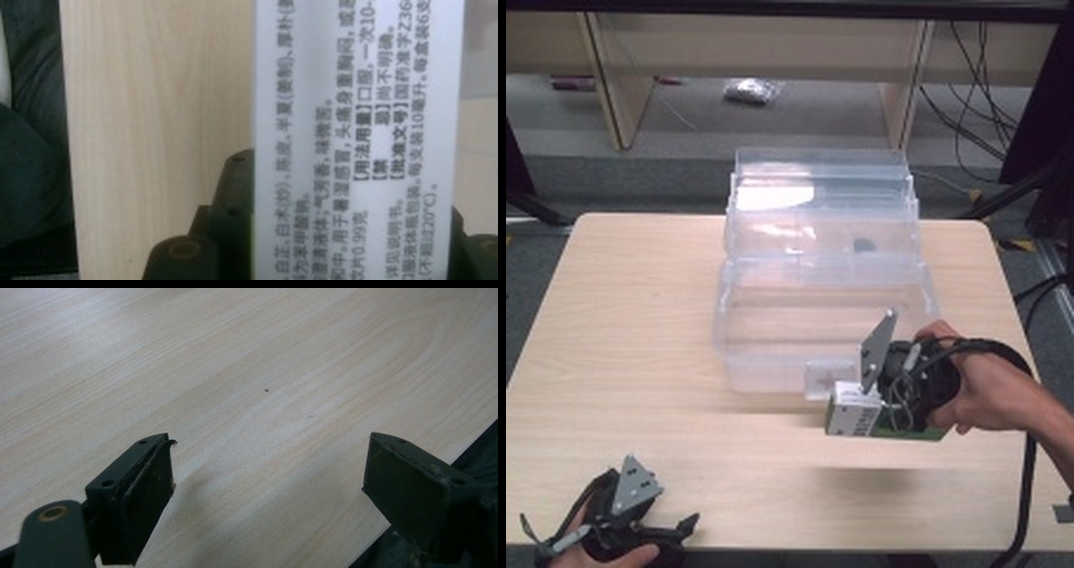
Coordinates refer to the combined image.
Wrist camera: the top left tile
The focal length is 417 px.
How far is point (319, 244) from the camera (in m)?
0.065
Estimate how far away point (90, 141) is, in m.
0.227
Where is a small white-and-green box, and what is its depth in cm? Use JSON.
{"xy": [355, 144], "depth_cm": 6.1}
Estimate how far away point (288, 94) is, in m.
0.060
